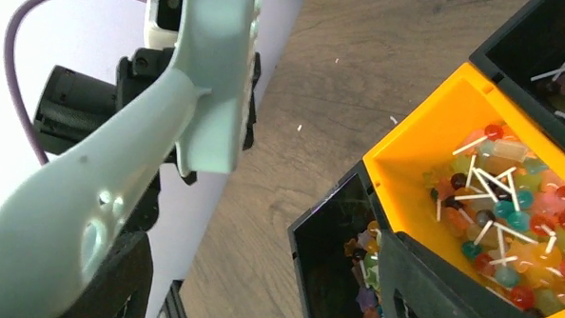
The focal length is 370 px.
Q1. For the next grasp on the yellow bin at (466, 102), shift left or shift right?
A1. right

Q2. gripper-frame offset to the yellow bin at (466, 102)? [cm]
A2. right by 16 cm, down by 4 cm and forward by 20 cm

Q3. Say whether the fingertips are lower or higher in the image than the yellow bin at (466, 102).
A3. lower

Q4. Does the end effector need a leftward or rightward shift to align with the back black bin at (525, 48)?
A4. right

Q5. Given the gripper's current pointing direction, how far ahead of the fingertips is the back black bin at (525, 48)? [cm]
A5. 20 cm

